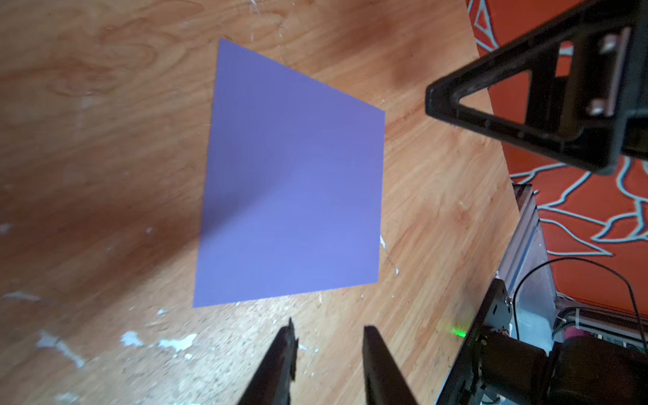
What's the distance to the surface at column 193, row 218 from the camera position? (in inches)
5.5 inches

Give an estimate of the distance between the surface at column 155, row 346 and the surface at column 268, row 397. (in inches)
3.8 inches

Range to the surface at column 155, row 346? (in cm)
12.8 centimetres

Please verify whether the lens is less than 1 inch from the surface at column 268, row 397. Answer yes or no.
no

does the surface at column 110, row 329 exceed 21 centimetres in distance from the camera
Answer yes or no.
no

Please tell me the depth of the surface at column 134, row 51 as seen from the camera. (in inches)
4.9 inches

